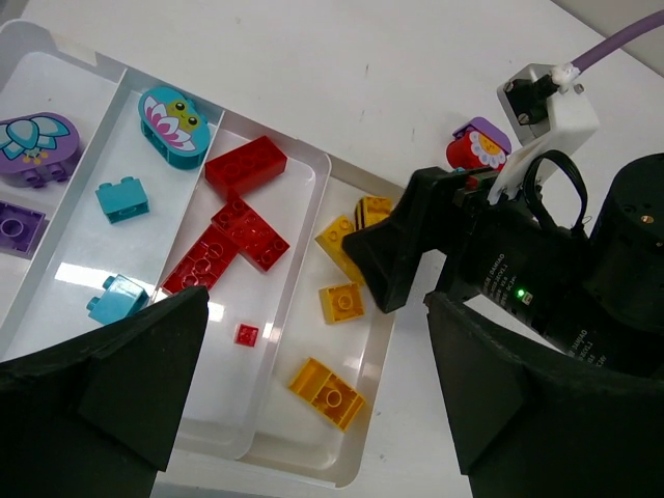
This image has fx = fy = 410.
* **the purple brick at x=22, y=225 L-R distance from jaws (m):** 0.21 to the left
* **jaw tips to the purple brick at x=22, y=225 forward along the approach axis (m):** 0.11
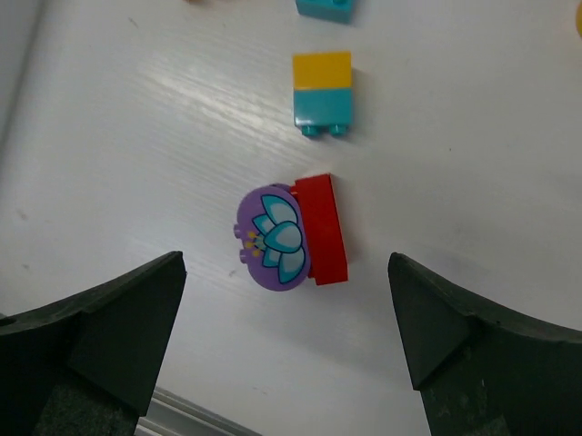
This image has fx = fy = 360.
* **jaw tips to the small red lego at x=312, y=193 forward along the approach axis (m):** 0.06
